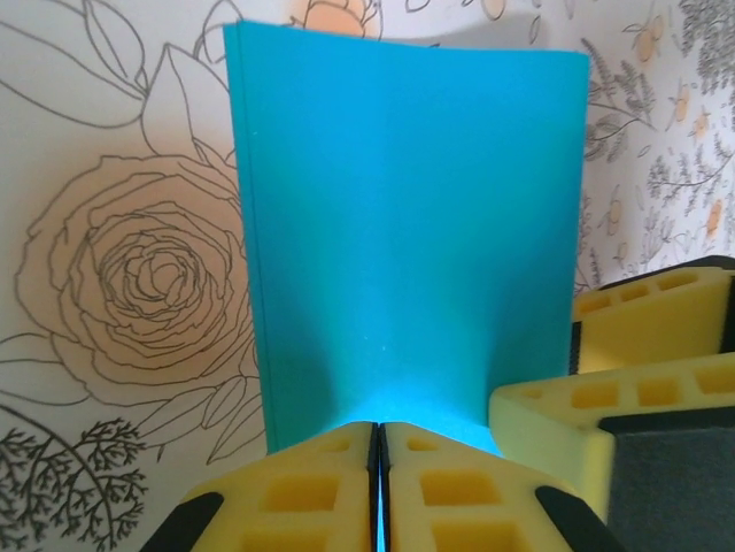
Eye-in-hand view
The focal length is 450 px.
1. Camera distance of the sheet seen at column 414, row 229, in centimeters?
About 10.1 centimeters.
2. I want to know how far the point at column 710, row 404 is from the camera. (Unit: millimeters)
About 80 millimeters.
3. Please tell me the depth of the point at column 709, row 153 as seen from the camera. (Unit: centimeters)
About 22.6 centimeters.
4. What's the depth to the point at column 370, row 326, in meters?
About 0.100 meters.
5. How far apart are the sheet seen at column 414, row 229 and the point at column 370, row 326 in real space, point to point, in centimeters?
About 2.4 centimeters.
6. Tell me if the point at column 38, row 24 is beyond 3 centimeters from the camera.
Yes.
